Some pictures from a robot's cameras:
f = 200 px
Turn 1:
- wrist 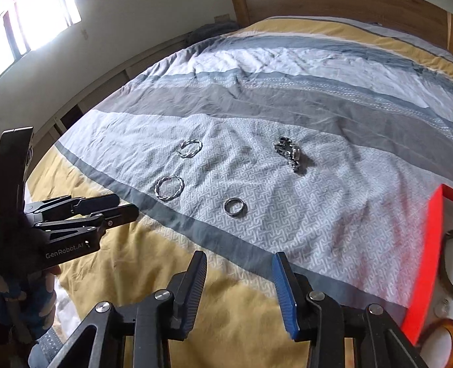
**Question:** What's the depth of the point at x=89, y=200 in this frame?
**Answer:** approx. 19.2 cm

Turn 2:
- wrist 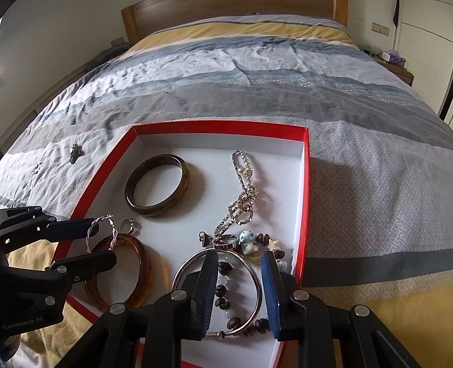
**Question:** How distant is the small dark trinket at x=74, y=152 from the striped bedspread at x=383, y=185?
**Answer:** approx. 46.7 cm

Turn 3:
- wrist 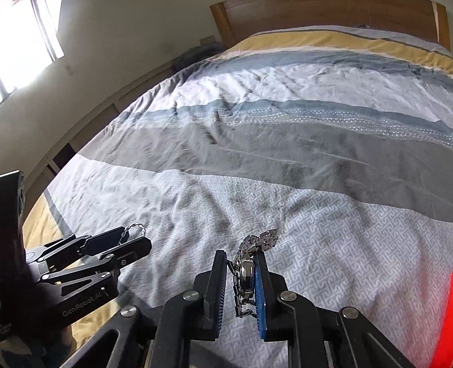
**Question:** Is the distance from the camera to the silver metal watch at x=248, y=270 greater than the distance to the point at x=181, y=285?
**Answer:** no

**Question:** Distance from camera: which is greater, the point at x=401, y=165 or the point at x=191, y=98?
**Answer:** the point at x=191, y=98

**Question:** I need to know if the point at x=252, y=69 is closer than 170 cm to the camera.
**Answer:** yes

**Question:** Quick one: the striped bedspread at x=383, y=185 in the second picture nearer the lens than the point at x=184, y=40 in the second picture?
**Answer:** yes

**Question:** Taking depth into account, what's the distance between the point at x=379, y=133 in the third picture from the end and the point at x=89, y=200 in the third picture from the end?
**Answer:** approx. 39.7 cm

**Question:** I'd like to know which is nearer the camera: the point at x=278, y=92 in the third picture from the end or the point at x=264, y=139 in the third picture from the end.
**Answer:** the point at x=264, y=139 in the third picture from the end

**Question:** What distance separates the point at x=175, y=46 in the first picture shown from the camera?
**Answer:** approx. 149.4 cm

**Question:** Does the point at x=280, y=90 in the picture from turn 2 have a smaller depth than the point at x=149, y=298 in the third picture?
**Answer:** no

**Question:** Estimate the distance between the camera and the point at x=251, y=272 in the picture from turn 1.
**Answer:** approx. 16.3 cm

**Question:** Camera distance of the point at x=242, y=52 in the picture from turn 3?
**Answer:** approx. 103.0 cm

